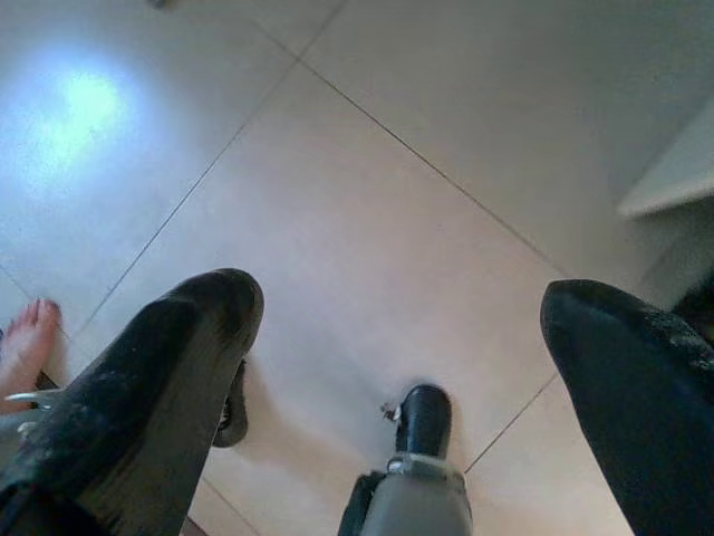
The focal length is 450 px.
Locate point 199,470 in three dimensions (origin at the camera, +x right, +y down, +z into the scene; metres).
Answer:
(-0.027, 0.035, 0.077)

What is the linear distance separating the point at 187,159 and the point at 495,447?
0.62 metres

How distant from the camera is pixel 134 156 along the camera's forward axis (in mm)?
726

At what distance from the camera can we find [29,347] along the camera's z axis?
2.319ft

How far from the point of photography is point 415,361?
2.108ft

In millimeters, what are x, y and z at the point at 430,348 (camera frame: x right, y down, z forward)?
(102, 120, 643)

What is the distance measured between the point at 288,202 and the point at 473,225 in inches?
10.74

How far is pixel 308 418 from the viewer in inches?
25.80

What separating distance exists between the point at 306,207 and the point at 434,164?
0.20 meters

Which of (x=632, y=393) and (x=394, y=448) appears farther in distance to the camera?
(x=394, y=448)

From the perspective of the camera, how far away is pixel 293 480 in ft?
2.15

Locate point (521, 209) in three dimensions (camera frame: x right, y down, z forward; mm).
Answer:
(233, -77, 645)

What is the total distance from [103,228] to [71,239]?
0.06 m

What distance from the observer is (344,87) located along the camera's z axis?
2.220 ft

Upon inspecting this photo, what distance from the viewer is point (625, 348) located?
0.240ft

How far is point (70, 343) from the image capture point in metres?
0.72

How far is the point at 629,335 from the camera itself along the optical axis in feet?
0.24

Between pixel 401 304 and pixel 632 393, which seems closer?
pixel 632 393

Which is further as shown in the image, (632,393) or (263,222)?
(263,222)

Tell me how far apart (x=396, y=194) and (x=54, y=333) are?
1.921ft

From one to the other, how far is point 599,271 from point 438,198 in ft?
0.79
